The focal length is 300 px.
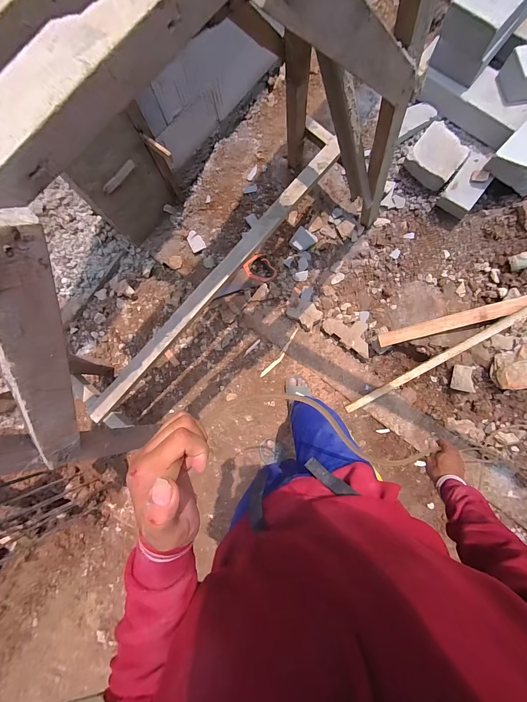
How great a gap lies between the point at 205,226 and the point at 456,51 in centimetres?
124.6

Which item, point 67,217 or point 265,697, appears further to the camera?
point 67,217

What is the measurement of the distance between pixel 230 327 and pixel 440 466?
3.707ft

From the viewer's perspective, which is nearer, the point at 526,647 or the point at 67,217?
the point at 526,647

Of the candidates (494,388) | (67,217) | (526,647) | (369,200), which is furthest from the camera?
(67,217)

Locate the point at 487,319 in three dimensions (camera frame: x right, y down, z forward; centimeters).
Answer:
(93.5, -12.9, 118.4)

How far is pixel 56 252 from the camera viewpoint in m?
1.561

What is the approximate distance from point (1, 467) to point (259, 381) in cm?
98.6

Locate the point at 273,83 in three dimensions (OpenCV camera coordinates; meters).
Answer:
(0.063, -1.358, 1.530)

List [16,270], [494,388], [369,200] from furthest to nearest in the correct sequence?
[494,388] → [369,200] → [16,270]

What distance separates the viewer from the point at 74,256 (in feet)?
5.207

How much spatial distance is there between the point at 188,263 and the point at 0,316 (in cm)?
129.1

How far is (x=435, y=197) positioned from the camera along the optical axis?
131.7 centimetres

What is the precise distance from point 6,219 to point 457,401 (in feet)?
5.167

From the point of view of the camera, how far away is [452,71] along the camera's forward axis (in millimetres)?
1174

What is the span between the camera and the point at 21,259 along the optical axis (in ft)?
1.044

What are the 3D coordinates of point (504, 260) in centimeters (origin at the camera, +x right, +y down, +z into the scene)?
(103.2, -38.5, 121.0)

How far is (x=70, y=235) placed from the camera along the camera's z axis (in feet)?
5.145

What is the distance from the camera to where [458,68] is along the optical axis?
1157 millimetres

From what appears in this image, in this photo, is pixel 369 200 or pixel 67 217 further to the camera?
pixel 67 217

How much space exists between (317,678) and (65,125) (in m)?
0.466

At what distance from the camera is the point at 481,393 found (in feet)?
4.231

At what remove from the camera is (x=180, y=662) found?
24.2cm
